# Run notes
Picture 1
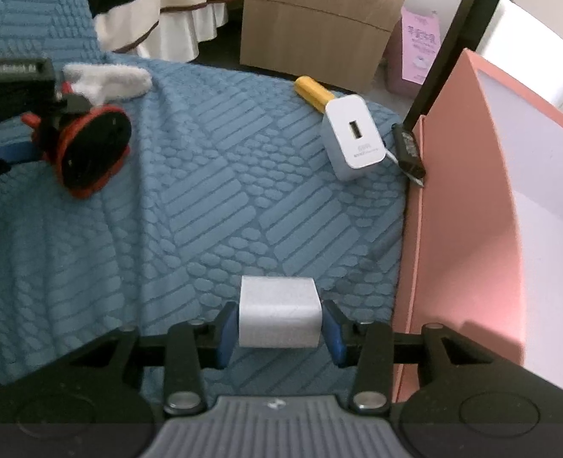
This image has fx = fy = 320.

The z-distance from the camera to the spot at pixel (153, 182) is 9.6 in.
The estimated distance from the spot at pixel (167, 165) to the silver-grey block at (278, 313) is 7.2 in.
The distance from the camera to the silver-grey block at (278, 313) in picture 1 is 5.0 in.
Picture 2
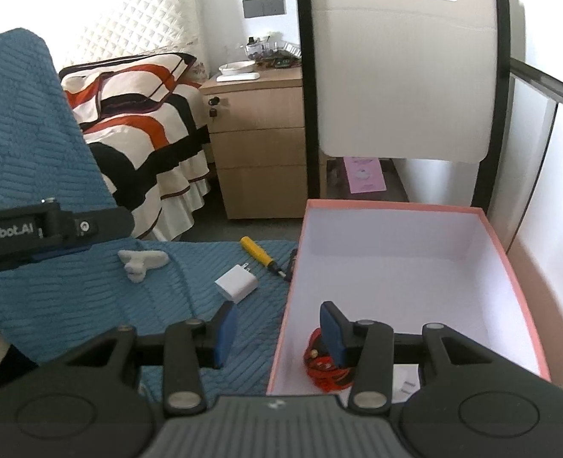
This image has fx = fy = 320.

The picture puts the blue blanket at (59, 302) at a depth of 16.8 in.
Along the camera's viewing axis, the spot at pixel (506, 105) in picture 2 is 15.1 in out.
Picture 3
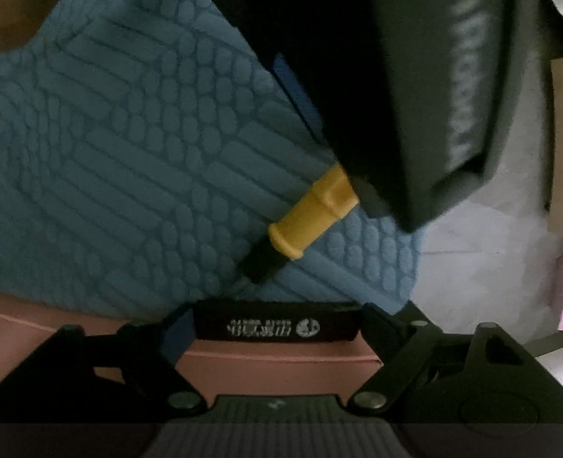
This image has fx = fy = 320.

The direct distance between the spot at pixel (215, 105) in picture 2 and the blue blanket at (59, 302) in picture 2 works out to 30.4 in.
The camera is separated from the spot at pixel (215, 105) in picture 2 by 38.2 in.
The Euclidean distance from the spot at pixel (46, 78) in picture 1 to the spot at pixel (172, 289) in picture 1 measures 6.4 in.
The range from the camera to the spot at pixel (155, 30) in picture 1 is 18.4 in.
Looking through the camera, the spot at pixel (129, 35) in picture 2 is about 42.3 in away.
